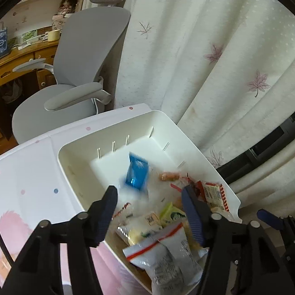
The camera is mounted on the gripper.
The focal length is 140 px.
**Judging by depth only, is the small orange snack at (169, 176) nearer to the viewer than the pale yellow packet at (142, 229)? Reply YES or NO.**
NO

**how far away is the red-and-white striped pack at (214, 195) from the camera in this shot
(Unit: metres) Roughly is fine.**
0.25 metres

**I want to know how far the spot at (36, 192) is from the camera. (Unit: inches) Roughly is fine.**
8 inches

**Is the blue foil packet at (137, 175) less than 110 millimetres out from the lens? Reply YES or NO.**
NO

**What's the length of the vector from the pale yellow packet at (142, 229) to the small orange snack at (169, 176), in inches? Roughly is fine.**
6 inches

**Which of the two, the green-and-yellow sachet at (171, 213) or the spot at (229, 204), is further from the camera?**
the spot at (229, 204)

